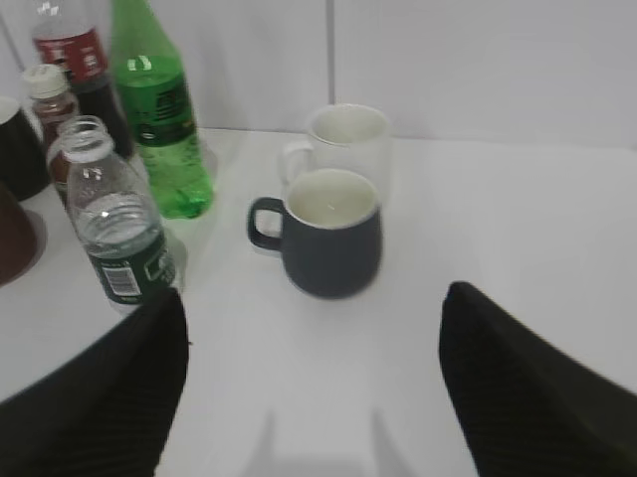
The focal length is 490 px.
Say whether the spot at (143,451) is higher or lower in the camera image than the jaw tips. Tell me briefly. In the camera image, the spot at (143,451) appears lower than the jaw tips.
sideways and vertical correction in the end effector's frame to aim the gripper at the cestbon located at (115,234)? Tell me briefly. Move the gripper 134 mm left and 75 mm down.
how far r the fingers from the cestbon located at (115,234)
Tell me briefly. About 259 mm.
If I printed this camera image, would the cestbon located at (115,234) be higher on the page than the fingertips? Yes.
